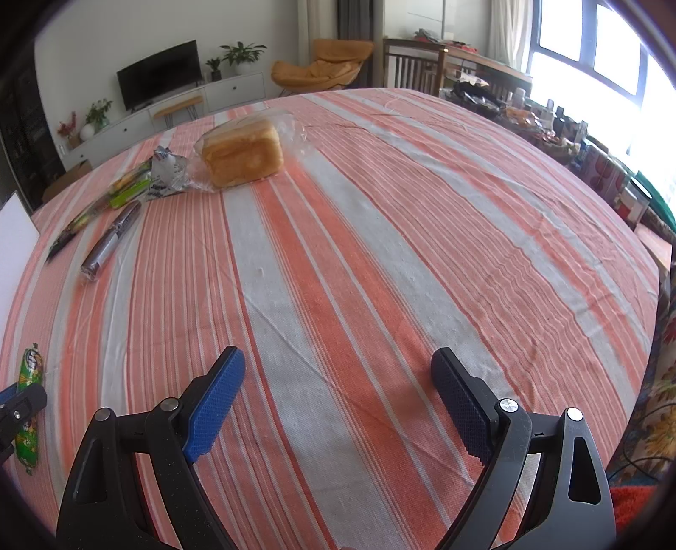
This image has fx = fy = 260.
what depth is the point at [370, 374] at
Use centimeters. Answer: roughly 11.3cm
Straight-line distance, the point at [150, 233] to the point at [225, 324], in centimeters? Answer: roughly 13.1cm
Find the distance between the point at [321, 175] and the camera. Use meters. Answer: roughly 0.225m
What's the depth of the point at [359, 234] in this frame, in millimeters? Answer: roughly 173mm
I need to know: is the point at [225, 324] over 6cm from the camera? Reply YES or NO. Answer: YES
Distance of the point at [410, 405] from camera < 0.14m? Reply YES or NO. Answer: YES
